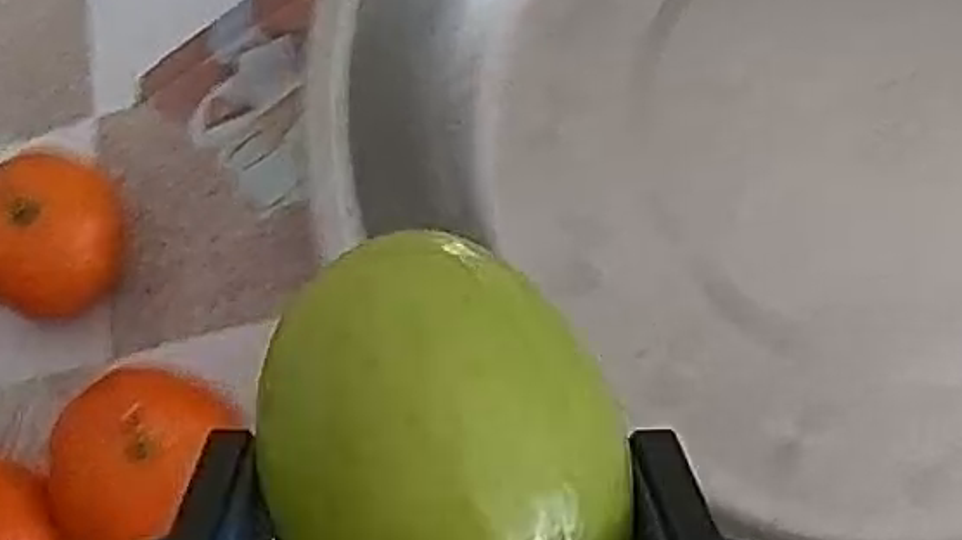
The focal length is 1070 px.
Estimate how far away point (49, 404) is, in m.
0.22
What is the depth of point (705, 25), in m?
0.23
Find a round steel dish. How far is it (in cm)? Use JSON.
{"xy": [871, 142], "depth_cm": 20.9}
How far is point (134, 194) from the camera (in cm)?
23.8
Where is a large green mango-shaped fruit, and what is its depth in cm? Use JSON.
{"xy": [447, 454], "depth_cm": 9.4}
